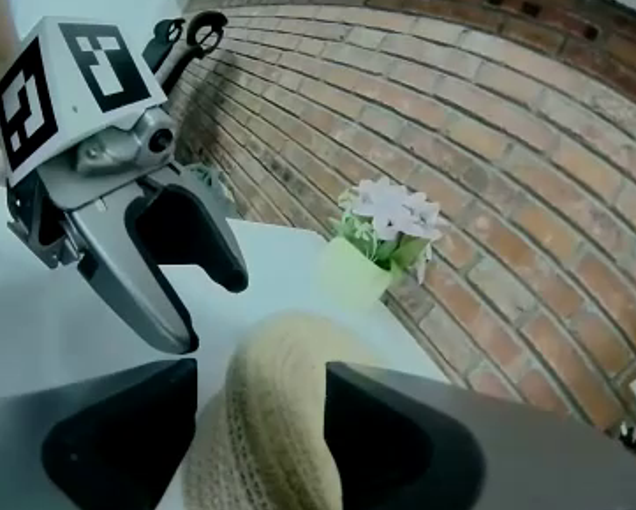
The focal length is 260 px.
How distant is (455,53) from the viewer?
0.442m

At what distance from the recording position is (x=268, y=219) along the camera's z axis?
0.760m

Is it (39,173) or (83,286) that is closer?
(39,173)

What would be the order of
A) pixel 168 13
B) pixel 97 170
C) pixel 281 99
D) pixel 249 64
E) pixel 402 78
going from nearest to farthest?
pixel 97 170, pixel 402 78, pixel 281 99, pixel 249 64, pixel 168 13

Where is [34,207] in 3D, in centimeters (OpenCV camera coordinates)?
(-14.3, -2.3, 8.5)

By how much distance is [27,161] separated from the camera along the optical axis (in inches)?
2.81

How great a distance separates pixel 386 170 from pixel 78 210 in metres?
0.545

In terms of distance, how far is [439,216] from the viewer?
1.581 feet

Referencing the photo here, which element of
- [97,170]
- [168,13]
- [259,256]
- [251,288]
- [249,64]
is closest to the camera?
[97,170]

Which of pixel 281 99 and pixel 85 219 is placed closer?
pixel 85 219

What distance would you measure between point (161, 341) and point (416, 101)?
0.598m

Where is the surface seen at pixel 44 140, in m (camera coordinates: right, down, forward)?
(-0.114, -0.049, 0.069)

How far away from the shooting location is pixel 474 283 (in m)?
0.444

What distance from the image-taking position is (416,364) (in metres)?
0.430

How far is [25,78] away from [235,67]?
1.116m

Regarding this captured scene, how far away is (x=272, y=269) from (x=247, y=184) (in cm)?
52.0

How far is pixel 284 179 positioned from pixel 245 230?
1.094 ft

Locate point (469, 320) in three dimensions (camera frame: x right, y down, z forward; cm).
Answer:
(26.3, 11.1, 44.5)

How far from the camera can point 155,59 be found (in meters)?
1.112

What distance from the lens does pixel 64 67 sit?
6.4 centimetres

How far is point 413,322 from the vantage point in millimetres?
507

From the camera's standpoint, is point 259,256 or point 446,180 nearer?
point 259,256

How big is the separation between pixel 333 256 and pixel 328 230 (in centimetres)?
19.9
